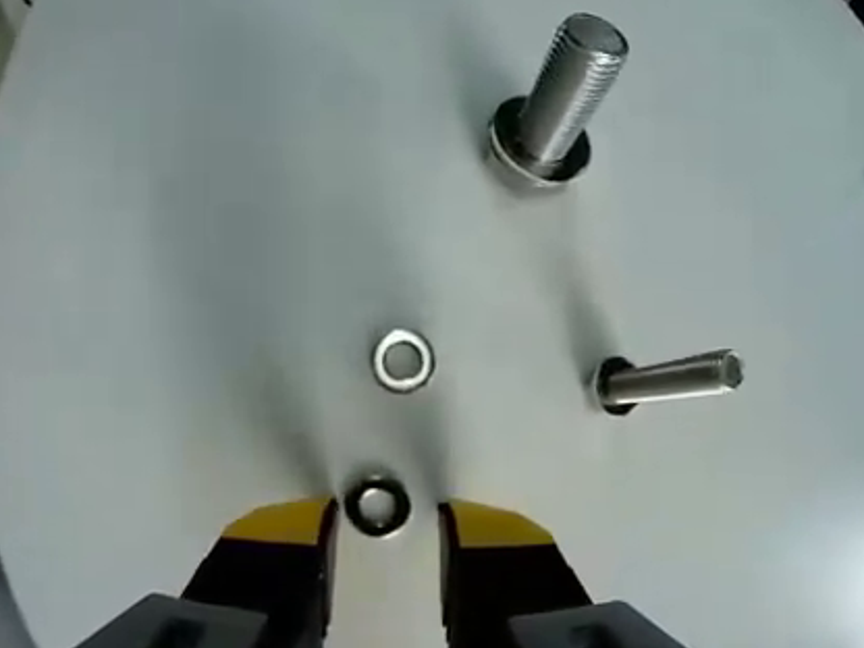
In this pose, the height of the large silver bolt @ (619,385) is 62 mm.
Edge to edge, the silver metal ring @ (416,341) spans 18 mm.
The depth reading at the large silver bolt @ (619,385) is 113 mm.
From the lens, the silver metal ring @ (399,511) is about 121 mm away.
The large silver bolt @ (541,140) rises 67 mm from the tabletop.
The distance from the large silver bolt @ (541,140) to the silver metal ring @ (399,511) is 119 mm.
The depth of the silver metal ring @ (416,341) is 133 mm.
